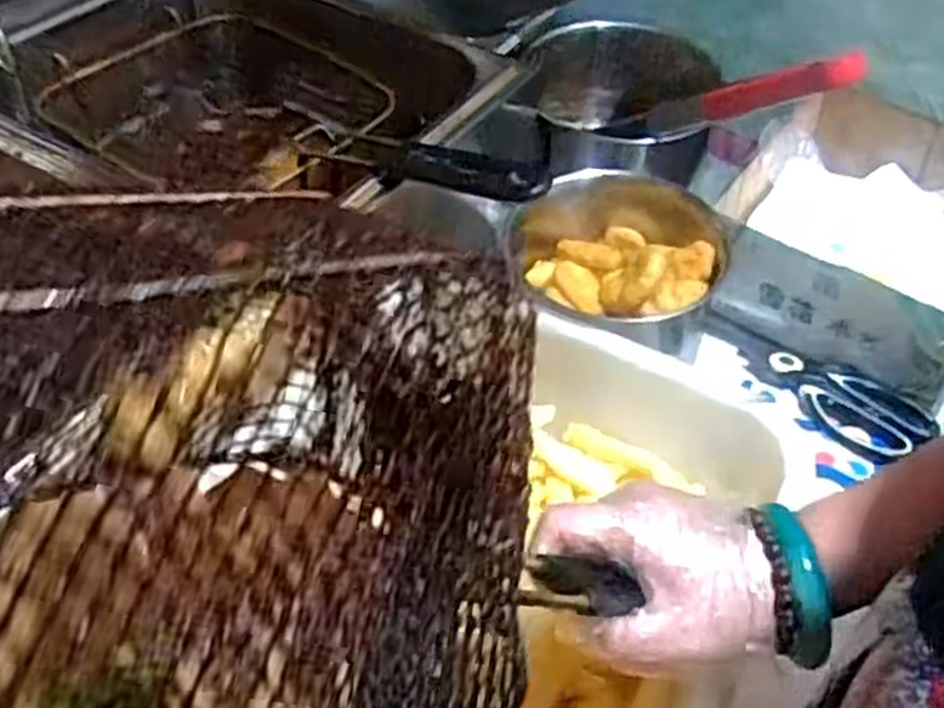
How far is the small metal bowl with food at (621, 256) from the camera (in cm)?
71.1
